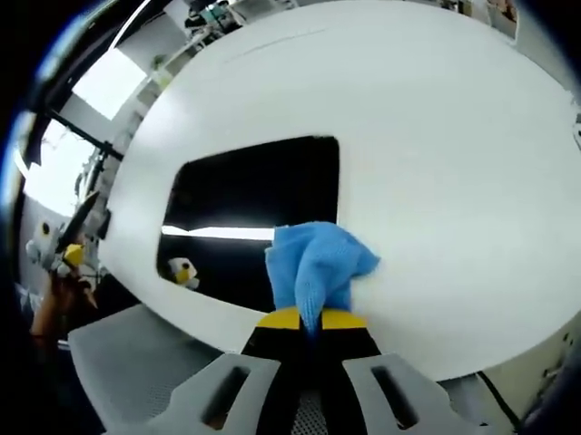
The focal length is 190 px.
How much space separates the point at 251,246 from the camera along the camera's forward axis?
0.16 meters

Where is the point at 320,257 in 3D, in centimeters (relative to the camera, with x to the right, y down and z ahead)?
(1.0, 2.0, 10.4)

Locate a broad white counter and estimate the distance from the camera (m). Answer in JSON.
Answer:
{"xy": [454, 180], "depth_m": 0.121}

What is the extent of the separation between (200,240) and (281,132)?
14.3 centimetres

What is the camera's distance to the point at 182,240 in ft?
0.62

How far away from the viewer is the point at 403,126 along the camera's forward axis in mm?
148

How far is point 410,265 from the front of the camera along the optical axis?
0.12 m

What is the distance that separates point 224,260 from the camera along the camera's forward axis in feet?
0.54

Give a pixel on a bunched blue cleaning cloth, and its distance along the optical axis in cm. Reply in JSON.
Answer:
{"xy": [316, 270], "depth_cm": 10.1}

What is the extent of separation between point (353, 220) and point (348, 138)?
8.0cm

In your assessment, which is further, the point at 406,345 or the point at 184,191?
the point at 184,191

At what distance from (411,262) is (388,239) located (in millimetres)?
24

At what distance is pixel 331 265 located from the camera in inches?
4.08

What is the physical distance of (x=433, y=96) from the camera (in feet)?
0.47

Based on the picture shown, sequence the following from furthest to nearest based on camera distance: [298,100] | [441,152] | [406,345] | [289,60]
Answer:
[289,60] → [298,100] → [441,152] → [406,345]

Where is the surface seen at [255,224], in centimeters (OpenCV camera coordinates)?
(-3.9, 0.2, 16.2)

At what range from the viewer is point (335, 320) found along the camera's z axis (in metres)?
0.09

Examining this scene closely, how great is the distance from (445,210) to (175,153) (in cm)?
37.4

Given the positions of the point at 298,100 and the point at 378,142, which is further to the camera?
the point at 298,100

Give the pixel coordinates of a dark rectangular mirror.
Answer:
[259, 195]
